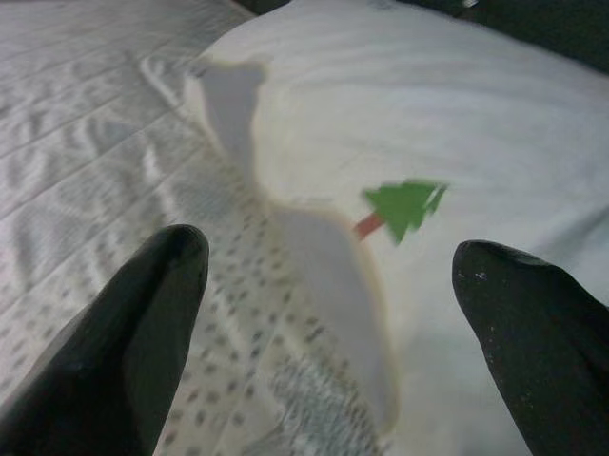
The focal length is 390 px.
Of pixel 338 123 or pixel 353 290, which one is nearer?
pixel 353 290

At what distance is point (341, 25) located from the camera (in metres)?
0.350

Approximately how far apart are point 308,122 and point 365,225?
9.9 cm

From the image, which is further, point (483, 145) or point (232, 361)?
point (232, 361)

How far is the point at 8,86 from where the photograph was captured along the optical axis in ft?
1.977

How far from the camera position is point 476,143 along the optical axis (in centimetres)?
22.3

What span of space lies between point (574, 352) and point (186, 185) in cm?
42.6

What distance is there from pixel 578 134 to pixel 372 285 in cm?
14.5

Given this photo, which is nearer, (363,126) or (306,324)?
(363,126)

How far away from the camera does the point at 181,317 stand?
0.083 metres

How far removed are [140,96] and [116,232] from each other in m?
0.326

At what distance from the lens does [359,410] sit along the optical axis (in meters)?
0.260

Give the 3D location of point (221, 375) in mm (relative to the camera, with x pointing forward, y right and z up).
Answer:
(271, -62, -104)

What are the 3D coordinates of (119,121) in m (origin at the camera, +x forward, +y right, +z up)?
(0.540, -0.269, 0.153)

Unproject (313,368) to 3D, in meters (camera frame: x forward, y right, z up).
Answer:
(0.281, 0.003, -0.102)

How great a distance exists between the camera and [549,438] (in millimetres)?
68

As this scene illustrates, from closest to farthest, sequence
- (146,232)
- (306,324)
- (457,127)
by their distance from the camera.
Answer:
(457,127) → (306,324) → (146,232)

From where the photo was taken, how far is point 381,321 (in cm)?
21.4

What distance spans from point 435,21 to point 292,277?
10.15 inches

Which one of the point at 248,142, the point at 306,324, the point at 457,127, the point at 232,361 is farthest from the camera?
the point at 248,142

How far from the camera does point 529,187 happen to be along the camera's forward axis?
20.1 cm

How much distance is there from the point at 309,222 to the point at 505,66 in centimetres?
17.4

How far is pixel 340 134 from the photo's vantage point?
263mm
